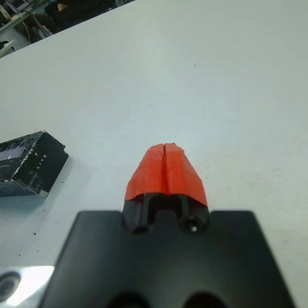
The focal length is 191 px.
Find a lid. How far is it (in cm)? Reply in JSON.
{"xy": [13, 163], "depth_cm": 16.6}
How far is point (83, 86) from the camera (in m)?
0.304
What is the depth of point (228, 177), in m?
0.126
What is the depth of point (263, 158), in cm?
12.6
